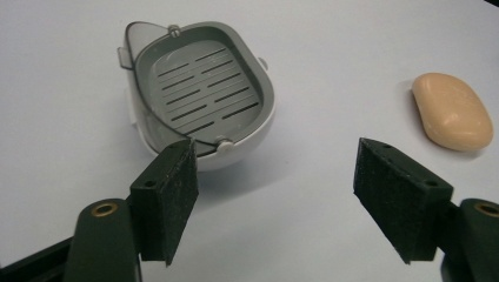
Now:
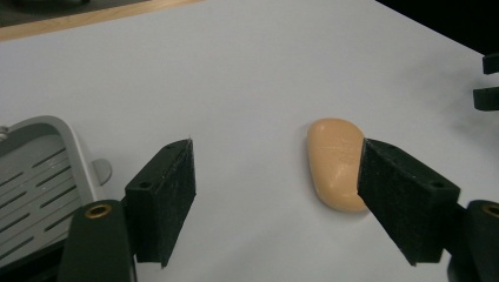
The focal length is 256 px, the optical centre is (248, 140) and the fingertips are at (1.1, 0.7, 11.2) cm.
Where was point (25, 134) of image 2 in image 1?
[191, 36]
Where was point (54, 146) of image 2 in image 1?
[214, 47]
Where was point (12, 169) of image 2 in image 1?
[179, 61]
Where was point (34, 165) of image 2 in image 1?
[197, 59]
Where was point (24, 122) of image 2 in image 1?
[193, 26]
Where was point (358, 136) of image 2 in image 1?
[467, 89]
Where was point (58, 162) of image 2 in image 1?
[218, 58]
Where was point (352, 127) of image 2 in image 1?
[459, 81]
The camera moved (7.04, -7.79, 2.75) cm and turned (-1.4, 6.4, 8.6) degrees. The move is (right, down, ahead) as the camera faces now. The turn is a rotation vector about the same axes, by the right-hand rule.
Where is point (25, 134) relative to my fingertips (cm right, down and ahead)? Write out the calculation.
In image 1: (191, 36)
Lens distortion: small
Corrected for the turn = (191, 36) rotated by (1.4, -6.4, -8.6) degrees = (143, 37)
Shift in x = 143 - 25 = 118 px
Pixels from centre = 143 - 248 = -105 px
Depth = (focal length × move right - pixels from centre × move ahead) / shift = (256 × 7.04 - (-105) × 2.75) / 118 = (1802.24 - (-288.75)) / 118 = 2090.99 / 118 = 17.7 cm
Right of the camera ≈ -15.6 cm
Down from the camera ≈ -0.4 cm
Offset = (right, down, depth) - fingertips = (-15.6, -0.4, 17.7) - (1.1, 0.7, 11.2) = (-16.7, -1.1, 6.5) cm
Between the fingers? no
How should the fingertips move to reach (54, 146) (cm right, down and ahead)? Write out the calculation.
In image 1: (214, 47)
Lens distortion: small
Corrected for the turn = (214, 47) rotated by (1.4, -6.4, -8.6) degrees = (169, 46)
Shift in x = 169 - 54 = 115 px
Pixels from centre = 169 - 248 = -79 px
Depth = (focal length × move right - pixels from centre × move ahead) / shift = (256 × 7.04 - (-79) × 2.75) / 115 = (1802.24 - (-217.25)) / 115 = 2019.49 / 115 = 17.6 cm
Right of the camera ≈ -13.5 cm
Down from the camera ≈ 0.4 cm
Offset = (right, down, depth) - fingertips = (-13.5, 0.4, 17.6) - (1.1, 0.7, 11.2) = (-14.6, -0.3, 6.4) cm
Between the fingers? no
